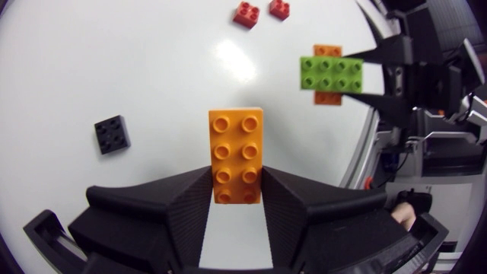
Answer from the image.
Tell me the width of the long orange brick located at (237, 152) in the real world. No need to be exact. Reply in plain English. The true width of the long orange brick located at (237, 152) is 3 cm.
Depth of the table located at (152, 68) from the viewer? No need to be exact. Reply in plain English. The camera is separated from the table by 17 cm.
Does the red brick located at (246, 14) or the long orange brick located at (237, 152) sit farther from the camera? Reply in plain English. Of the pair the red brick located at (246, 14) and the long orange brick located at (237, 152), the one farther out is the red brick.
